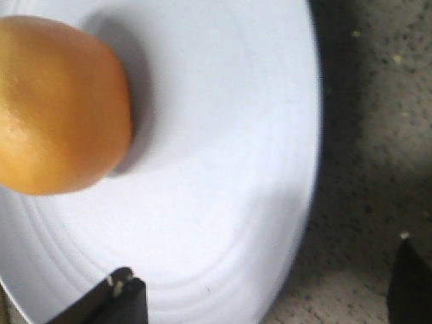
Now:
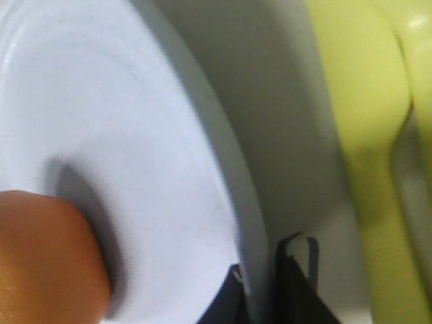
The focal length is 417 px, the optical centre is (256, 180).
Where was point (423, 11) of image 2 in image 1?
out of view
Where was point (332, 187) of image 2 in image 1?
out of view
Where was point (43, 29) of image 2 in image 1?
out of view
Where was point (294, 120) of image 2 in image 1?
out of view
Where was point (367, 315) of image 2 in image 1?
out of view
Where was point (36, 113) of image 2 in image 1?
out of view
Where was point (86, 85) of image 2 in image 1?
out of view
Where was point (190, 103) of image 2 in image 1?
out of view
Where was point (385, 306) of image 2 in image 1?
out of view
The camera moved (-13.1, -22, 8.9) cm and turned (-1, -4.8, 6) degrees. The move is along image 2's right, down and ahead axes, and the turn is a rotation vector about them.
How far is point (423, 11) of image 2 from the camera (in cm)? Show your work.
Match in image 1: out of view, so can't triangulate
Depth ≈ 10.0 cm
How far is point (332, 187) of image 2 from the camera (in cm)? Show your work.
Match in image 1: out of view, so can't triangulate
Depth ≈ 12.5 cm
